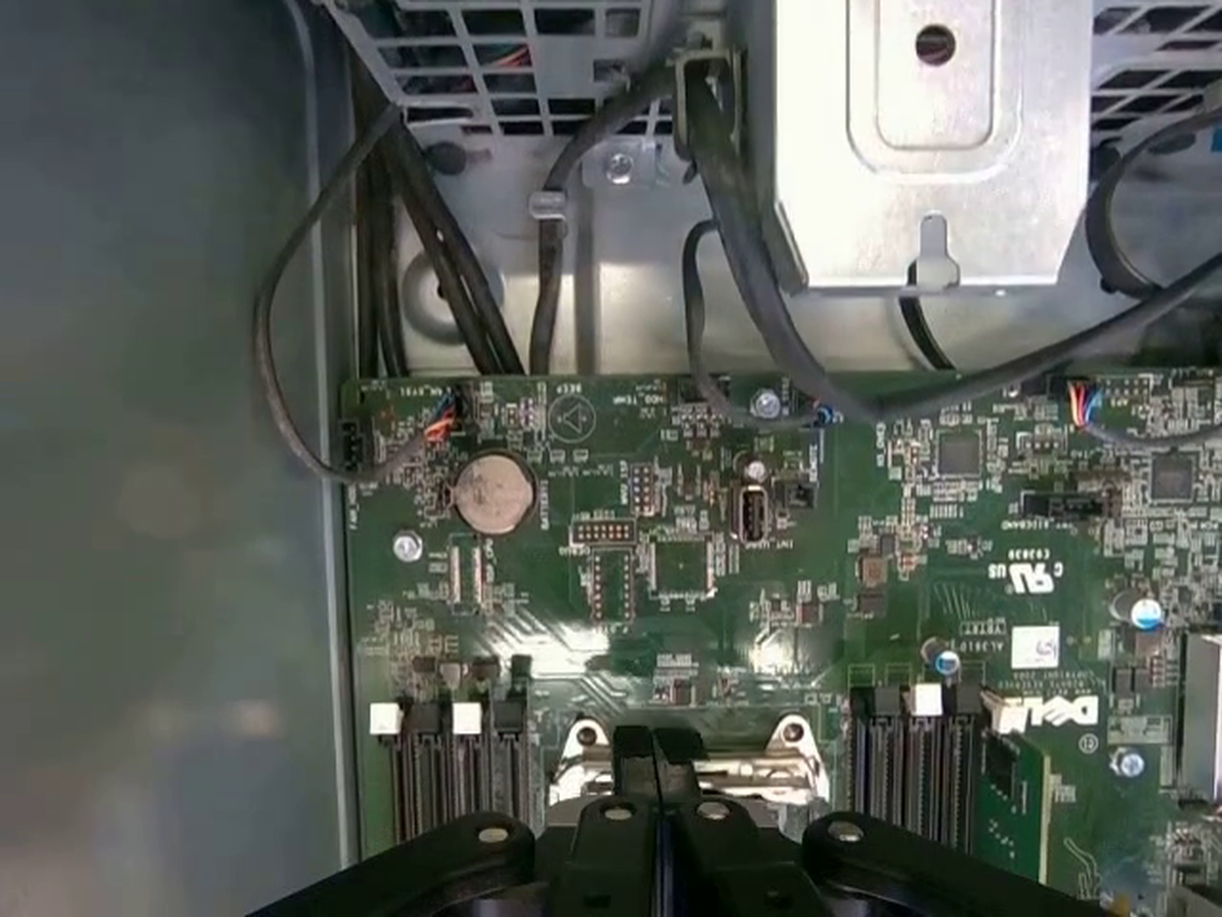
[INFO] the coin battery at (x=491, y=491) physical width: 0.8 inches
